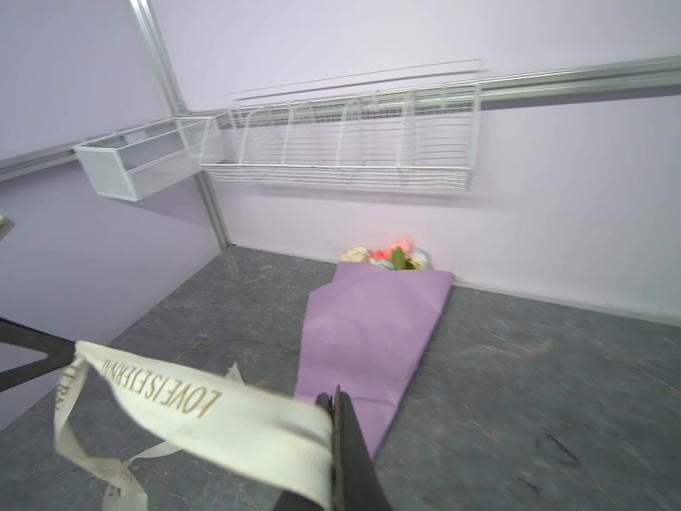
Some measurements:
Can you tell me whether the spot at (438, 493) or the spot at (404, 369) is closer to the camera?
The spot at (438, 493).
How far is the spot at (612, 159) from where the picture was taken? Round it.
~48 centimetres.
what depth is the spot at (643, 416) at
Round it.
~43 centimetres.
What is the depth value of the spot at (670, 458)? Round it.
~39 centimetres.
